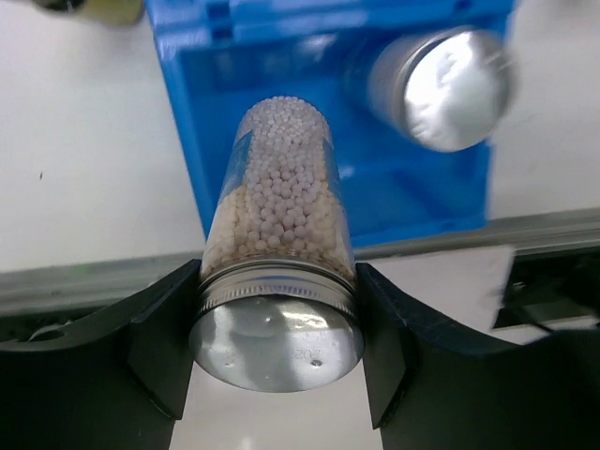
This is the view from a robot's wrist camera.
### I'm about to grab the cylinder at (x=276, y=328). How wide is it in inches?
about 2.2in

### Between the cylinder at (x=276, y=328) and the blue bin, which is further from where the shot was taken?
the blue bin

